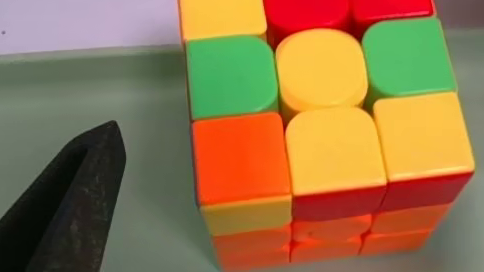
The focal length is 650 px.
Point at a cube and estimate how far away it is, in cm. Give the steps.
Location: (326, 100)
Endpoints: (278, 74), (365, 64)
Span in the image = √((365 − 278)² + (74 − 64)²) = 88 px
True span ≈ 1.9 cm
Depth = focal length × true span ÷ span in the image = 650 × 1.9 ÷ 88 = 14.0 cm
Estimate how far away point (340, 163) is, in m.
0.128
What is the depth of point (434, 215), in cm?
15.2
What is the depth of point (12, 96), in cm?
19.3
